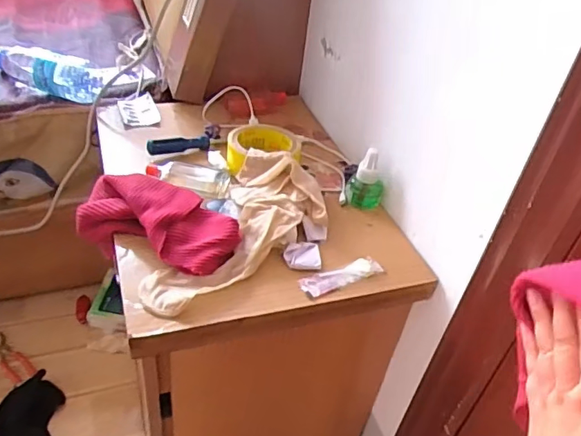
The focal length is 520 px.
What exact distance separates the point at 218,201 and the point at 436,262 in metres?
0.266

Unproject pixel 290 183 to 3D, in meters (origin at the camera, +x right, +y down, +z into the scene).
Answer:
(0.000, -0.042, 0.625)

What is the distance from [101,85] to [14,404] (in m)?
0.582

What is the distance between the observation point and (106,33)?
1011 mm

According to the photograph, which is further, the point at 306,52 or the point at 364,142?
the point at 306,52

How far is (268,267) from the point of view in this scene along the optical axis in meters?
0.556

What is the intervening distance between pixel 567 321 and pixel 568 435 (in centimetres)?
7.6

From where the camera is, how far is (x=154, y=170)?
0.664 m

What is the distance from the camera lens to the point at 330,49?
774 millimetres

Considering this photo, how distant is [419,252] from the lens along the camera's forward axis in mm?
613

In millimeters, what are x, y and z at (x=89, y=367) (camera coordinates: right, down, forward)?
(-384, 286, 972)

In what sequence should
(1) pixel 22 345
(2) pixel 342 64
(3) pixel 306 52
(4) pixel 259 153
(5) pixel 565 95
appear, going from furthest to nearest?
(1) pixel 22 345, (3) pixel 306 52, (2) pixel 342 64, (4) pixel 259 153, (5) pixel 565 95

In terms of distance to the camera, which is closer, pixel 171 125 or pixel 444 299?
pixel 444 299

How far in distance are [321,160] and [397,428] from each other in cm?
38.8

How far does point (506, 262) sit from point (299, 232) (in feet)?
0.747

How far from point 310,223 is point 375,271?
0.308 ft

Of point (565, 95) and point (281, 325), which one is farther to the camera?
point (281, 325)

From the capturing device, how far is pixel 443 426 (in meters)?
0.597

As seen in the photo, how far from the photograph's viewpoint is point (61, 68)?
768 mm

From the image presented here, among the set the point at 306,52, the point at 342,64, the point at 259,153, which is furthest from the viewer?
the point at 306,52

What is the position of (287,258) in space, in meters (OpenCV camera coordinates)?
(-0.004, 0.044, 0.567)

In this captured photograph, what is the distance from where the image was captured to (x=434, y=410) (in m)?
0.610

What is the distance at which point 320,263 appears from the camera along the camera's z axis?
57.4 centimetres
